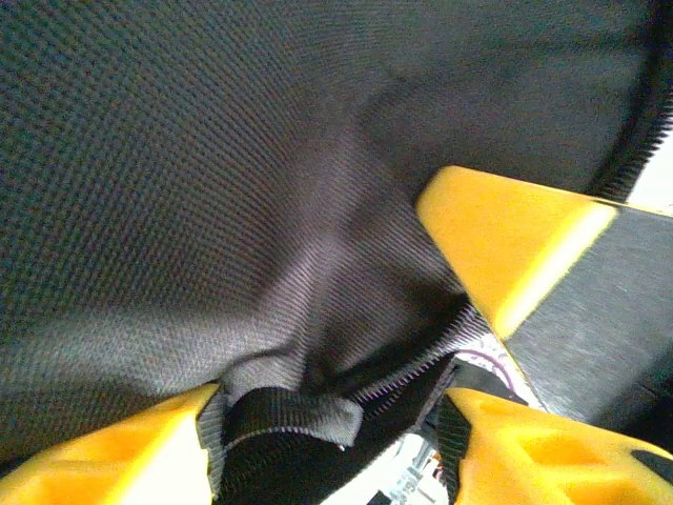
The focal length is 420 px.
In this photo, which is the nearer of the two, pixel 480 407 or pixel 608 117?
pixel 480 407

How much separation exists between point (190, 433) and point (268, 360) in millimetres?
27

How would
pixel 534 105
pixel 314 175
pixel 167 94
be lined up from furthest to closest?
pixel 534 105, pixel 314 175, pixel 167 94

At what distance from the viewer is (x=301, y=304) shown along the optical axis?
9.8 centimetres

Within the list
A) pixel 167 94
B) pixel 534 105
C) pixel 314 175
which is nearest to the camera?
pixel 167 94

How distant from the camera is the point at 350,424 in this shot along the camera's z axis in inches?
4.13

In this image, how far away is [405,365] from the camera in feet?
0.368

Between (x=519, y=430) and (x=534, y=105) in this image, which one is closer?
(x=519, y=430)

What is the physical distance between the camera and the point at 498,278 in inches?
3.59

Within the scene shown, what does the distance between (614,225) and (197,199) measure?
0.271ft

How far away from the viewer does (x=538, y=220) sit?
0.288 ft

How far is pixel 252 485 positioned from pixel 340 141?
85mm

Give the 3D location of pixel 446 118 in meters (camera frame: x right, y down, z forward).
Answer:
(0.029, -0.034, 0.103)

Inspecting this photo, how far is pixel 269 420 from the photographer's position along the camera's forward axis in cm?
9.3

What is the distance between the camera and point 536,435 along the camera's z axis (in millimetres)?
71

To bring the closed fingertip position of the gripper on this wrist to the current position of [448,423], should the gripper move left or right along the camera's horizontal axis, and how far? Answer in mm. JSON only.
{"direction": "right", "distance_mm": 24}

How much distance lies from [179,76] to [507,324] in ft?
0.270

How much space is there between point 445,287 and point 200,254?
0.066 m

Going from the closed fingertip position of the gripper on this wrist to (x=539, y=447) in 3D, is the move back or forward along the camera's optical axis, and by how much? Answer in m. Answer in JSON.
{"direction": "back", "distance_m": 0.022}

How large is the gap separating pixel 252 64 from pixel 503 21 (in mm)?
66

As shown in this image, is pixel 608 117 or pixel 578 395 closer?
pixel 578 395

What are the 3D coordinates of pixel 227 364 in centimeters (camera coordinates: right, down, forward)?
(-2.2, 2.3, 8.9)

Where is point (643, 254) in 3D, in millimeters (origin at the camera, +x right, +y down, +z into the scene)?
(64, 0, 84)

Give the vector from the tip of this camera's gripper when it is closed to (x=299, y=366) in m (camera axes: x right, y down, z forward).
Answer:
(-0.008, -0.007, 0.008)

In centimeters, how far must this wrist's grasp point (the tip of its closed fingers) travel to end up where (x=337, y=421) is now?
1.1

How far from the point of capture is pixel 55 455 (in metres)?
0.062

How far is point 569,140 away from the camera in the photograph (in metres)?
0.118
